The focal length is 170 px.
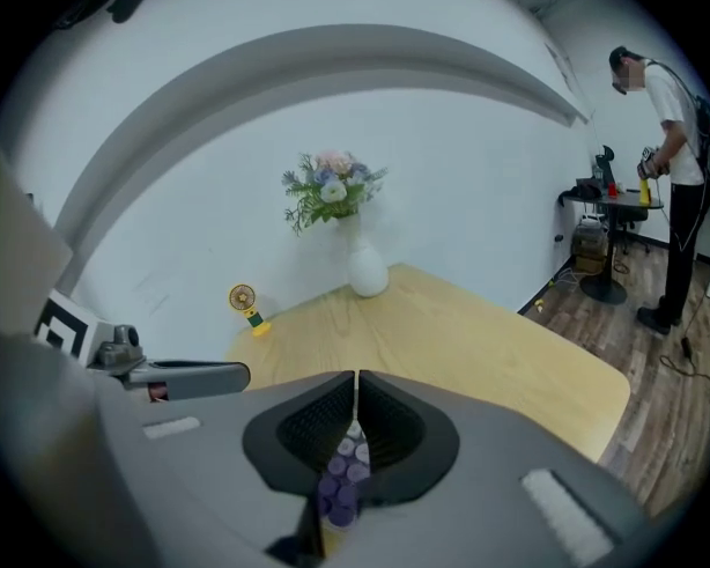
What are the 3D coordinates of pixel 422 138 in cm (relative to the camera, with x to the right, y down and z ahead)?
(22.6, -49.2, 46.4)

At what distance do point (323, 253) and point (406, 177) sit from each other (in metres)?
0.36

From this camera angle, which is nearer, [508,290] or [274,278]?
[274,278]

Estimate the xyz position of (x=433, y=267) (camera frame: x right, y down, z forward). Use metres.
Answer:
(0.287, -0.060, 0.608)

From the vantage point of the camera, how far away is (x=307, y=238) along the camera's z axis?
484mm

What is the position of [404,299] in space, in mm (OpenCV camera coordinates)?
(105, 32, 365)

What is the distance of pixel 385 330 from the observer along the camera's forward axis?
0.969 feet

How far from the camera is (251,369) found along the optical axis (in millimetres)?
305

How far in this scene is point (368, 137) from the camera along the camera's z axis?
17.03 inches

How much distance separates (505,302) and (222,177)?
4.422 ft

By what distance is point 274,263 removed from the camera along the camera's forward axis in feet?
1.58

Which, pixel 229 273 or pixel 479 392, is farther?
pixel 229 273

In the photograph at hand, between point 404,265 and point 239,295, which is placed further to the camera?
point 404,265

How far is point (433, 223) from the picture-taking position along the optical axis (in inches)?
22.09

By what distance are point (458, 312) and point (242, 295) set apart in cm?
49.1

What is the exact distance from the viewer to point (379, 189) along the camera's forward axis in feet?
1.60

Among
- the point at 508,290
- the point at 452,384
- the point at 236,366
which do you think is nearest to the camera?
the point at 236,366

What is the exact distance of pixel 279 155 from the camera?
1.302 ft

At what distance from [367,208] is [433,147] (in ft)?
1.11

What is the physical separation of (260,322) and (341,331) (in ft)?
0.86

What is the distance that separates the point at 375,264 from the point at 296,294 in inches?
10.82

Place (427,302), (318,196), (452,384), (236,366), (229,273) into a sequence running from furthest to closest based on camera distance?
(229,273), (427,302), (318,196), (452,384), (236,366)

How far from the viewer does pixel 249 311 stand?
0.43 meters
